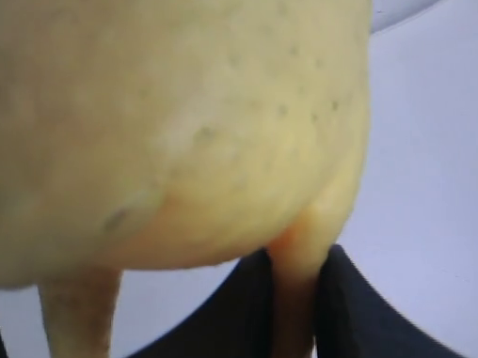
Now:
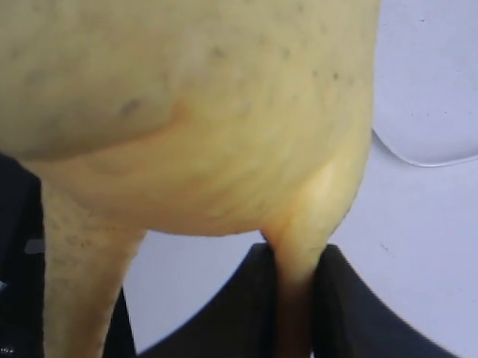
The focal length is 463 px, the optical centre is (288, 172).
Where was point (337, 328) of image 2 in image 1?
on the gripper
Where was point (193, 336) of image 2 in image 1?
on the gripper
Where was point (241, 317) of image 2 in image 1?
on the gripper
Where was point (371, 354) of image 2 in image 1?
on the gripper
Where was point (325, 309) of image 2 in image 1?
on the gripper
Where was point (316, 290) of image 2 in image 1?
on the gripper
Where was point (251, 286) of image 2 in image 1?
on the gripper
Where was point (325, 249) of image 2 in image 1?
on the gripper
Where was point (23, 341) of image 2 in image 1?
out of view
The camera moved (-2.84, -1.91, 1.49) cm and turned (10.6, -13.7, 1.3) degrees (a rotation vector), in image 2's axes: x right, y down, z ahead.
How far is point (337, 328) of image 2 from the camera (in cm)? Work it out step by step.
Same point in image 1: it moves with the camera, so can't triangulate
Estimated depth ≈ 7.8 cm
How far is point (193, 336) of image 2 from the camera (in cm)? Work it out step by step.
Same point in image 1: it moves with the camera, so can't triangulate
Estimated depth ≈ 7.2 cm
